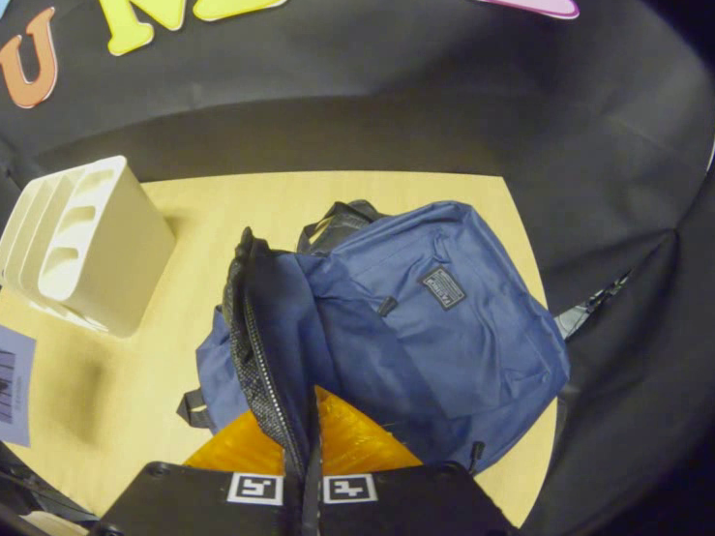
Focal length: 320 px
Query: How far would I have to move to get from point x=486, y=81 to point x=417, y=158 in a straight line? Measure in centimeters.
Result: 19.3 cm
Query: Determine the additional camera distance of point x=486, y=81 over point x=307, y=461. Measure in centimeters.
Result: 25.8 cm
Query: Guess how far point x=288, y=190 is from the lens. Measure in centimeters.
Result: 54.8 cm
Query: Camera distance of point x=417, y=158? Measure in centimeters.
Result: 49.4 cm
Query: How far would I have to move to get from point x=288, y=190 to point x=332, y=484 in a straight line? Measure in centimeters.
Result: 54.5 cm
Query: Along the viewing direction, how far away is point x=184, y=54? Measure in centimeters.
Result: 33.7 cm
